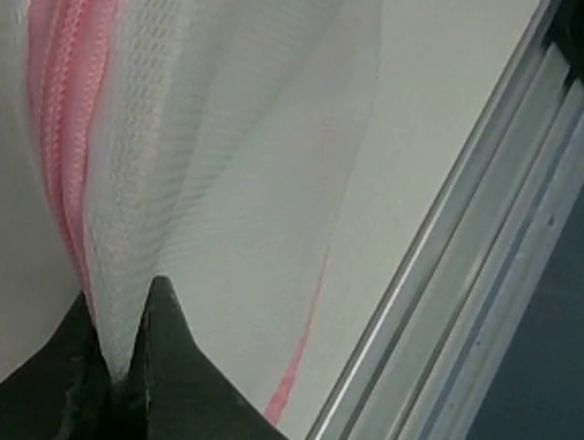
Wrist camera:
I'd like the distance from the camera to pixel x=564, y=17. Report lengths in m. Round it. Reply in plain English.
It's about 0.46 m away.
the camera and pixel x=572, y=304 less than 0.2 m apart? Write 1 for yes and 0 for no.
0
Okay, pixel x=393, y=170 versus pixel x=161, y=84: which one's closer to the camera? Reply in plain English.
That's pixel x=161, y=84.
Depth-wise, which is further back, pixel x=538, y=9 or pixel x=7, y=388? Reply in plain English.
That would be pixel x=538, y=9.
